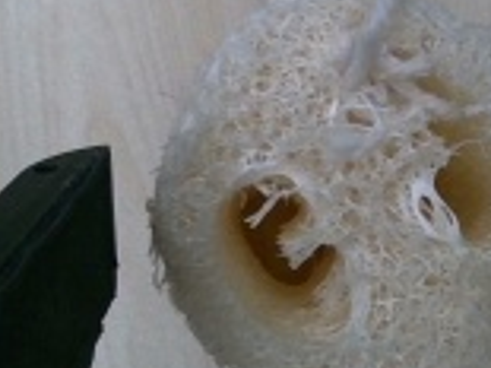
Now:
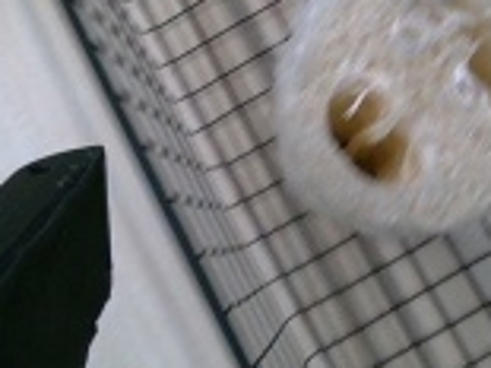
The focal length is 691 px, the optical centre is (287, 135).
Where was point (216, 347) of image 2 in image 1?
out of view
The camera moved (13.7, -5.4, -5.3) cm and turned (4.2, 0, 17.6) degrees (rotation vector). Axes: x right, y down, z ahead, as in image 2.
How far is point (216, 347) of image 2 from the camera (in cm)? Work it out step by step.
In image 1: out of view, so can't triangulate
Depth ≈ 22.0 cm
